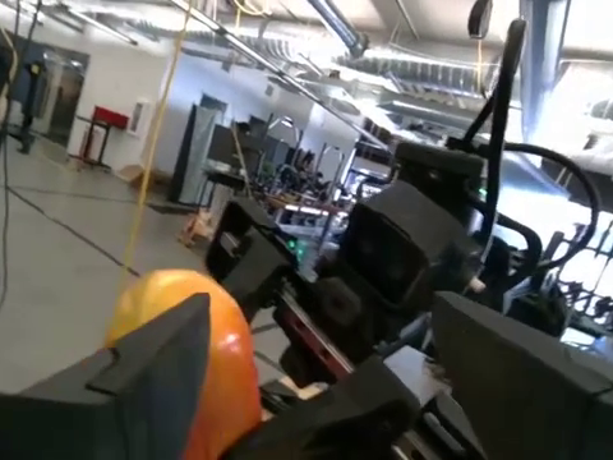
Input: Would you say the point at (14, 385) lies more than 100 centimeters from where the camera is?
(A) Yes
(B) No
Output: (A) Yes
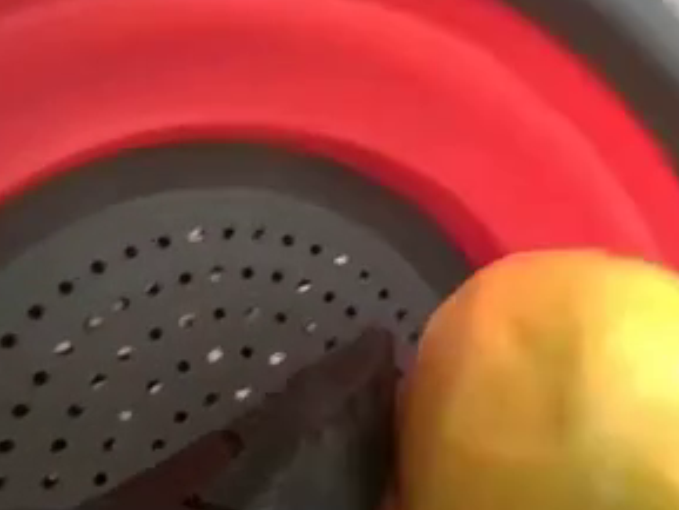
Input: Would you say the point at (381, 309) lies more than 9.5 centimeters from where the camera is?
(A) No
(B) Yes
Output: (B) Yes
